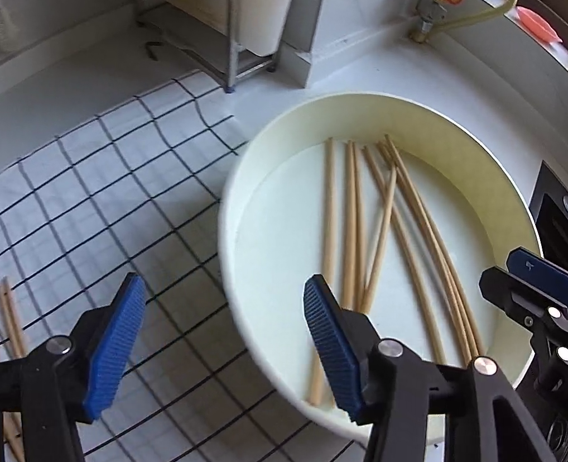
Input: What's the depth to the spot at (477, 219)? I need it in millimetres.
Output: About 324 mm
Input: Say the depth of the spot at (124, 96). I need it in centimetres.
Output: About 34.7 cm
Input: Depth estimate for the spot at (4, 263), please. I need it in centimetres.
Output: About 23.4 cm
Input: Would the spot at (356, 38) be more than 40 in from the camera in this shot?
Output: No
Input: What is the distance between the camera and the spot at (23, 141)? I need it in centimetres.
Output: About 29.5 cm
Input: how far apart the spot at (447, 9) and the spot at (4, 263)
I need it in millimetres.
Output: About 684 mm
